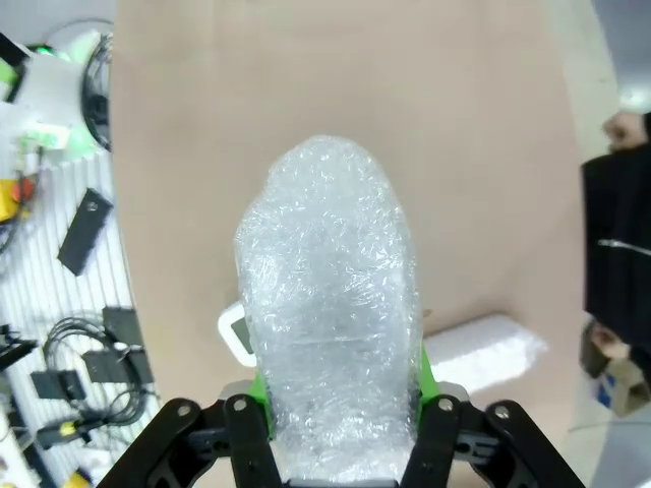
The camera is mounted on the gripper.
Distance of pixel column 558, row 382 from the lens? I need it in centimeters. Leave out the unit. 44.0
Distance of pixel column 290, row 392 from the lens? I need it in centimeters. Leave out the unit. 11.2
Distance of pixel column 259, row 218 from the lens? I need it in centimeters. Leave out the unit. 10.7
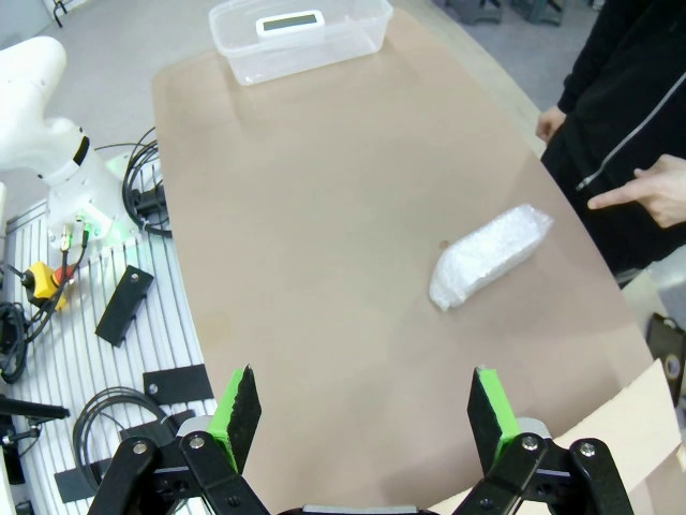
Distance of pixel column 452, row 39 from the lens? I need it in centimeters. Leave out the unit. 205.1
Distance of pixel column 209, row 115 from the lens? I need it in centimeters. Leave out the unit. 63.8
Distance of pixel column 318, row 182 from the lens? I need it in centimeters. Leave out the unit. 57.2
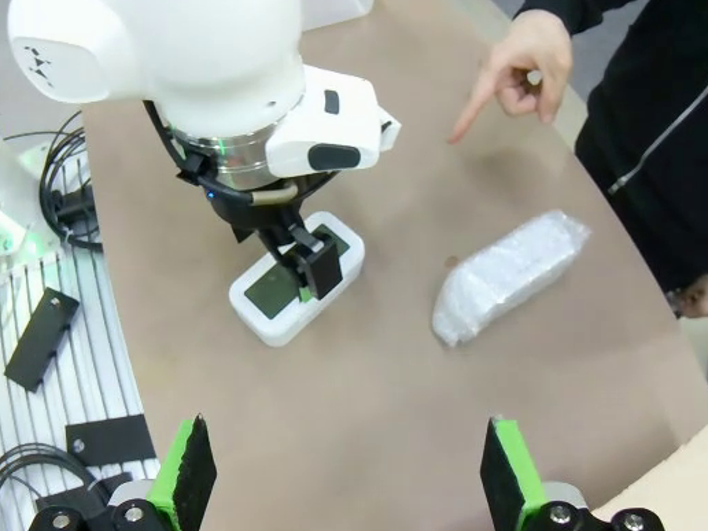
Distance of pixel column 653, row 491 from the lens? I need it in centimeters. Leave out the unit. 32.1
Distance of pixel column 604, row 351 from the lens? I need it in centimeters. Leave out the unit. 50.0
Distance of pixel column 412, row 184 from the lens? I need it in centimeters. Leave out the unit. 57.9
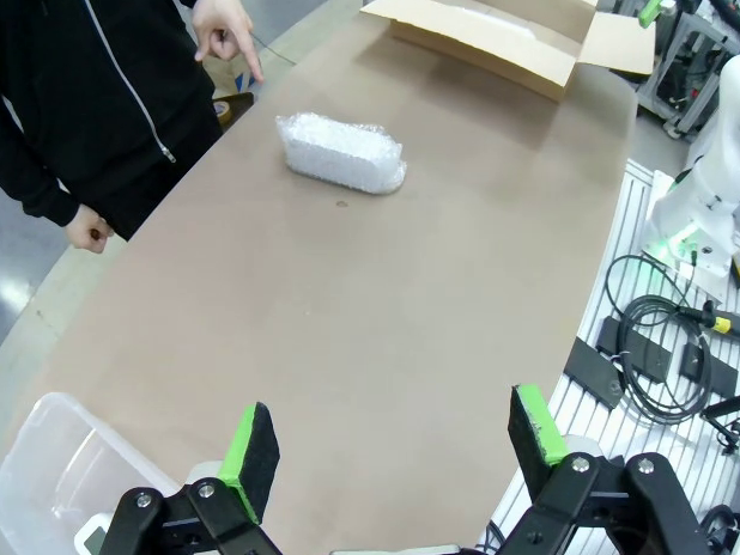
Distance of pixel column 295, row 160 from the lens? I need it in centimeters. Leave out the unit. 57.8
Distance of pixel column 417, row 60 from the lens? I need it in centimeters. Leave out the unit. 72.0
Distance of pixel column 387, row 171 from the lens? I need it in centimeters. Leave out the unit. 54.8
